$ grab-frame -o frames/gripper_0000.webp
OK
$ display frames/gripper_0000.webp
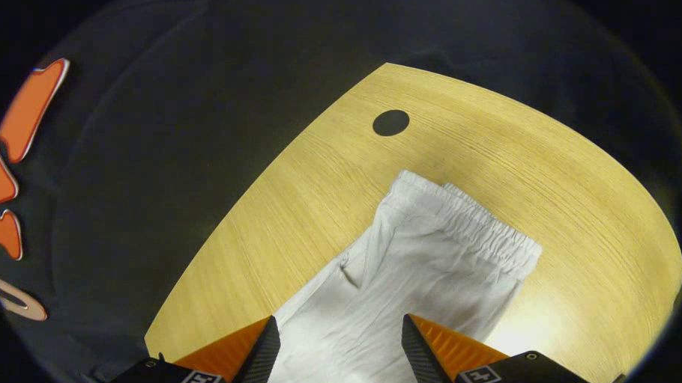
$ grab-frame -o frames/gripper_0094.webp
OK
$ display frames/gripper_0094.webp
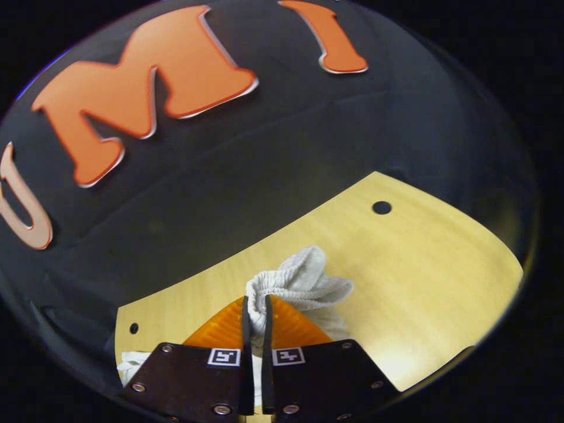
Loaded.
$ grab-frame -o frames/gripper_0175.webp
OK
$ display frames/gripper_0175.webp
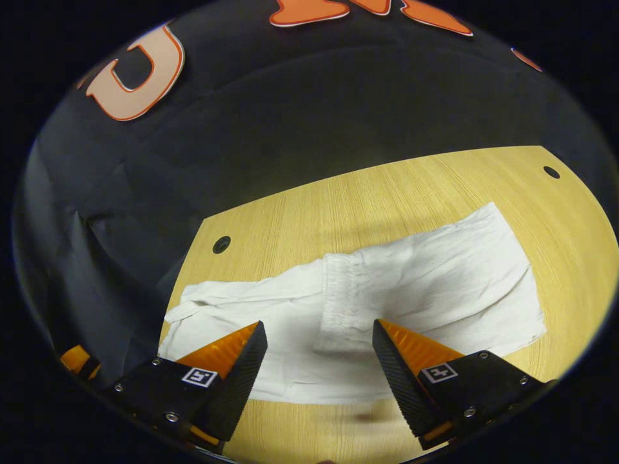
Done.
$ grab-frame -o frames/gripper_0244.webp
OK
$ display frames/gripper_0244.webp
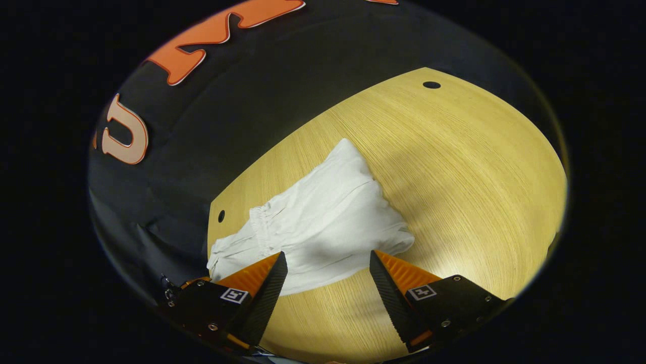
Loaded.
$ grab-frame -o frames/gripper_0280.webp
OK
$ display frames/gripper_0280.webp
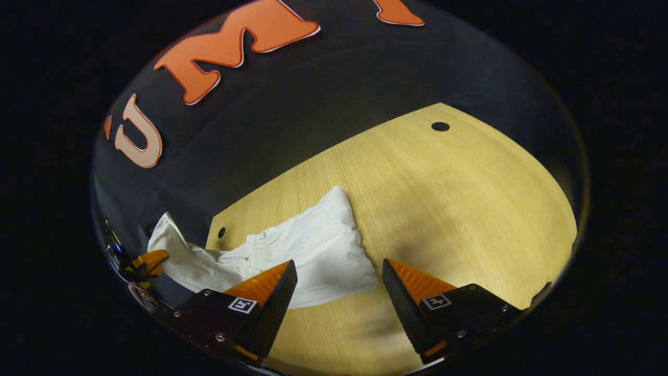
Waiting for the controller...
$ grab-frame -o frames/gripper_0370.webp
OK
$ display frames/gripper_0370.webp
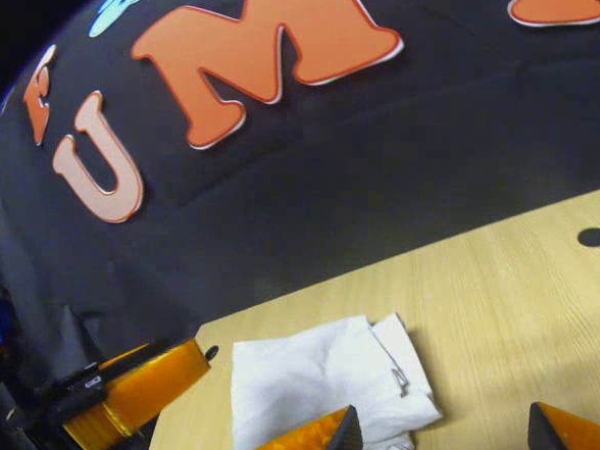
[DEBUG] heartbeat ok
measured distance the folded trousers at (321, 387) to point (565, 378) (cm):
30
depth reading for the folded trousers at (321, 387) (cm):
38
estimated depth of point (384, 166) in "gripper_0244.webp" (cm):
27
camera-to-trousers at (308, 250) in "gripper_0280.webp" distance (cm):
27
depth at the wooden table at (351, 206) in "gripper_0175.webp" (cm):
38
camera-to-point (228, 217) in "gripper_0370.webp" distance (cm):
62
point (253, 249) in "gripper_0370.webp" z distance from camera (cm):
66
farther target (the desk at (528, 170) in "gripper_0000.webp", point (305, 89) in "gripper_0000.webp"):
point (305, 89) in "gripper_0000.webp"
